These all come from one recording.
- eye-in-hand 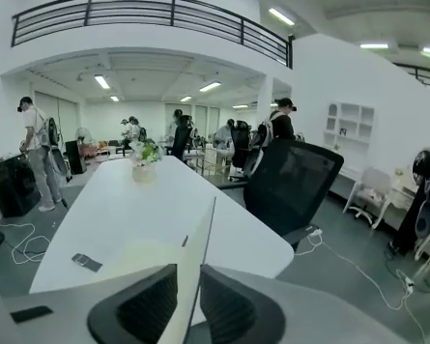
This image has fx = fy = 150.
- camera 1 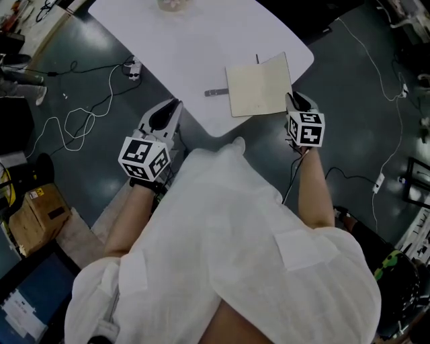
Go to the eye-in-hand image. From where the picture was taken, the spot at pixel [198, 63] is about 3.23 meters away.
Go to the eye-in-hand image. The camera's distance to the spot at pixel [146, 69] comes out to 3.17 meters.
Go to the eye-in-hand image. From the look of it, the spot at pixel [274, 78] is 3.25 meters from the camera.
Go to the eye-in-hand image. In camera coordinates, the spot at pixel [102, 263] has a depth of 0.20 meters.
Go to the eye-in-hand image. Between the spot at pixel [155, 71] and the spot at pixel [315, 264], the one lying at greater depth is the spot at pixel [155, 71].
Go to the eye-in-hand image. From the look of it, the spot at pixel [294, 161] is 0.79 meters from the camera.
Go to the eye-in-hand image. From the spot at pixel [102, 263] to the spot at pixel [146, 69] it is 4.40 meters.
